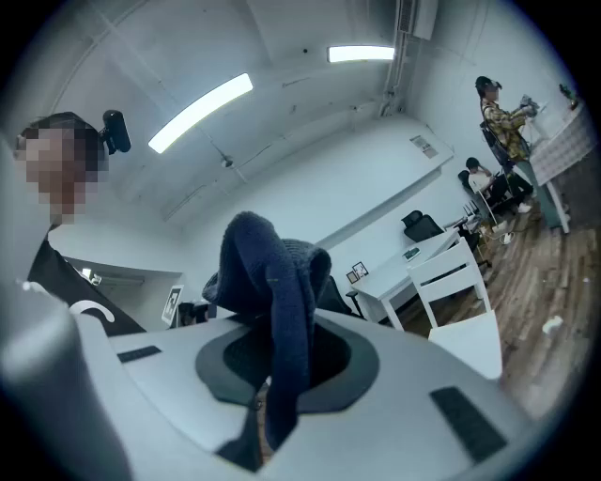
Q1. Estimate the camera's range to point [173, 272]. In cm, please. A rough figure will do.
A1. About 179 centimeters

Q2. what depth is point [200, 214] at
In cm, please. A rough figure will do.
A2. About 231 centimeters

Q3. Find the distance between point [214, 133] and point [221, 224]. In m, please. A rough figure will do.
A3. About 1.36 meters

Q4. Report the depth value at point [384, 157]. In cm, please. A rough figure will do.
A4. About 193 centimeters

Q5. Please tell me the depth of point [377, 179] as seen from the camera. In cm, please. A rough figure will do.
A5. About 188 centimeters

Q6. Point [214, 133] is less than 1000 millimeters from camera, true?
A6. No

